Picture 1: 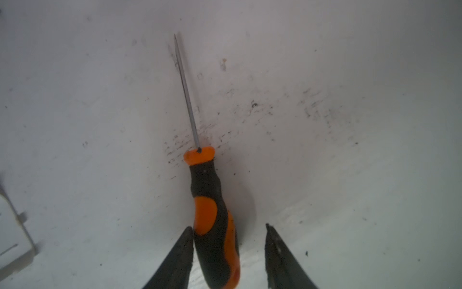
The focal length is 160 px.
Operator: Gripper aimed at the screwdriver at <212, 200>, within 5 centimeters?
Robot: Yes
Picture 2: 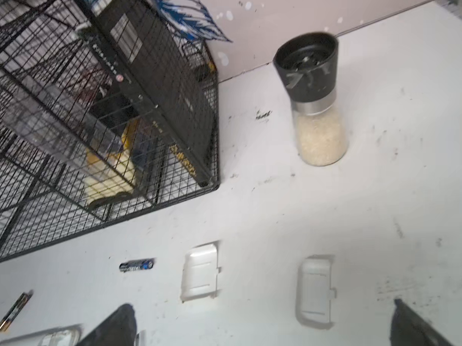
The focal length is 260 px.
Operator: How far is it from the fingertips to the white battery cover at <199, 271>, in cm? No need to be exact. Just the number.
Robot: 21
